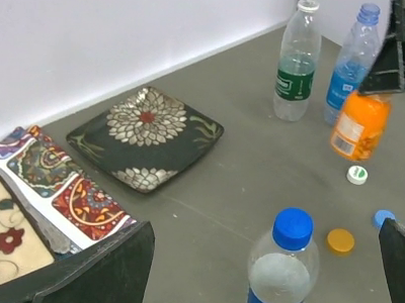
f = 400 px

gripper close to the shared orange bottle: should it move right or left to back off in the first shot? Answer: left
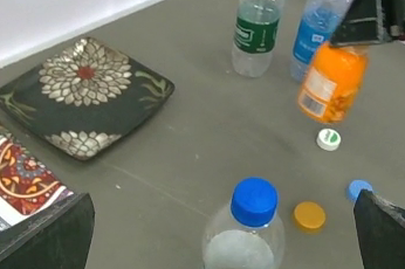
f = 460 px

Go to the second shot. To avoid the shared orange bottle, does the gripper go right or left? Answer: left
